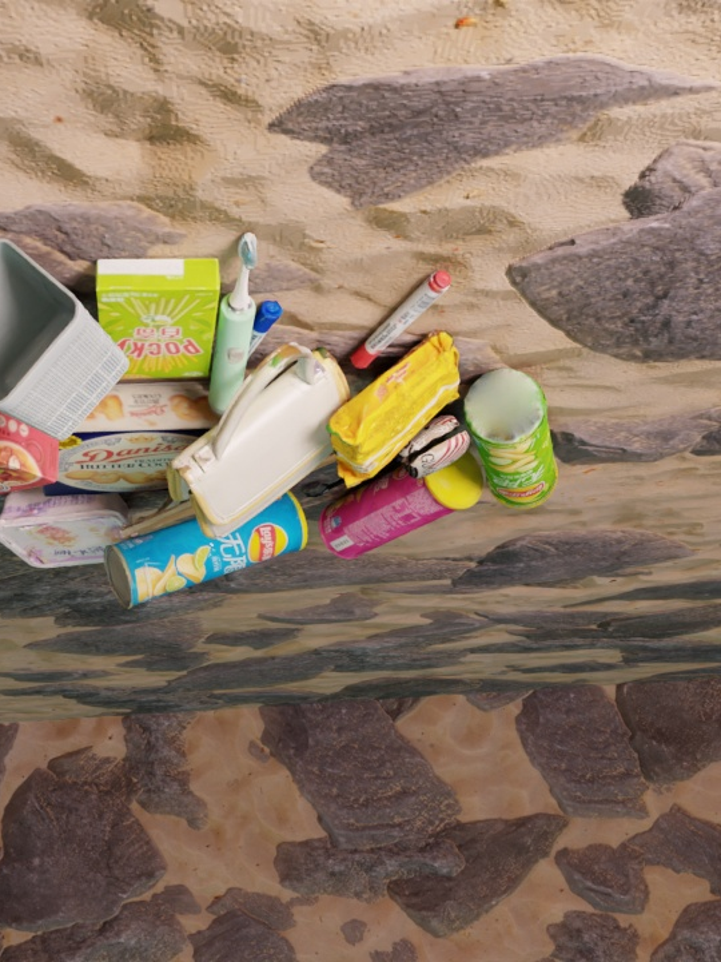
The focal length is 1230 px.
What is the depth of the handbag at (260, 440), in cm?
98.9
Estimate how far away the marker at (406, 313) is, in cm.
94.0
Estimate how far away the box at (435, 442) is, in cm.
112.6
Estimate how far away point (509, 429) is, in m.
1.105
